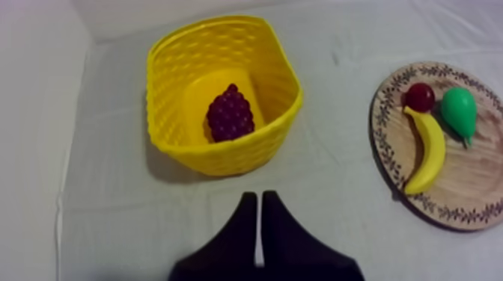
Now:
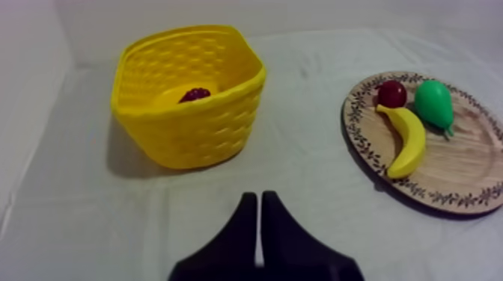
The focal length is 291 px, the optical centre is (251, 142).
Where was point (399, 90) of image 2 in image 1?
[427, 95]
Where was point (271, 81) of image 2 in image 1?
[301, 68]
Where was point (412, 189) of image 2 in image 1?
[424, 203]
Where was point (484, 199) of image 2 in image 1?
[485, 216]
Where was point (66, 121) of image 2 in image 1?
[97, 113]
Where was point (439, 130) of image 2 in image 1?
[460, 137]
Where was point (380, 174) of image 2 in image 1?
[398, 187]
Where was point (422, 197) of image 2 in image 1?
[431, 212]
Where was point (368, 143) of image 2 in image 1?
[392, 152]
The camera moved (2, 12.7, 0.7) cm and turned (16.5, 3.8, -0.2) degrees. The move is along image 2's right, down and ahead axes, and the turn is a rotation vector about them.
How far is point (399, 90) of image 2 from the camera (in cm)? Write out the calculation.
Same point in image 1: (427, 95)
Lens distortion: too large to triangulate
Depth ≈ 41.2 cm
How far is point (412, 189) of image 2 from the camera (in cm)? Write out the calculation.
Same point in image 1: (424, 203)
Lens distortion: too large to triangulate
Depth ≈ 31.8 cm
